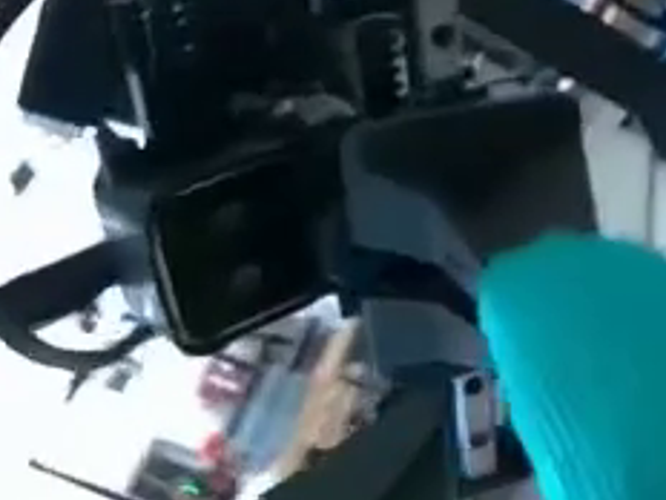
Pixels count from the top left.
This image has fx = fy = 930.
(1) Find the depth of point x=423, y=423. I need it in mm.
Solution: 93
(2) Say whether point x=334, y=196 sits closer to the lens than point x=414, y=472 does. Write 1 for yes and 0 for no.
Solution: 0
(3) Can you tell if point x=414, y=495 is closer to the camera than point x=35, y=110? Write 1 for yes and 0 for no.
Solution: 1
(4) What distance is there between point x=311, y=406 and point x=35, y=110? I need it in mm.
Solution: 2008
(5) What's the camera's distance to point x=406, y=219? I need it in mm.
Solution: 213
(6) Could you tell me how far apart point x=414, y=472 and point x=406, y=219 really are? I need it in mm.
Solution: 136
